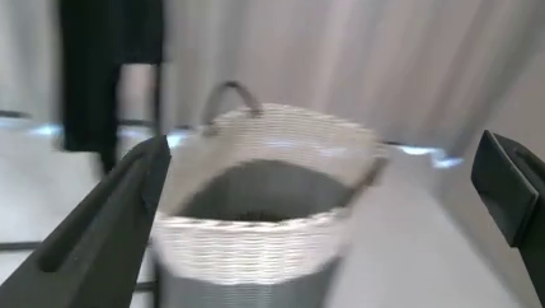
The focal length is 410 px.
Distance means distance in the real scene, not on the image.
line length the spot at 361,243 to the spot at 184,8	902 millimetres
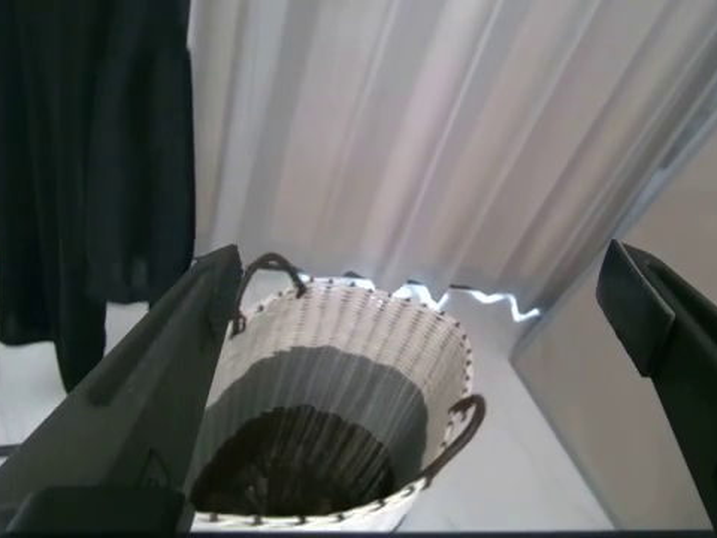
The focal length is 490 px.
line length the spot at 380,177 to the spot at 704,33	917 millimetres
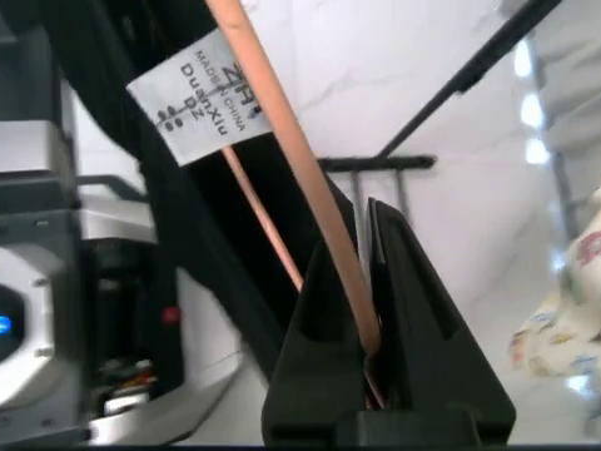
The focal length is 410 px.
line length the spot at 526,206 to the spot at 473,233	237 millimetres
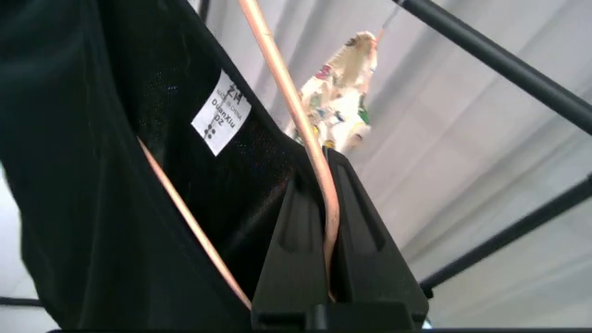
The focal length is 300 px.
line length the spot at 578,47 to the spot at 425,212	657 millimetres
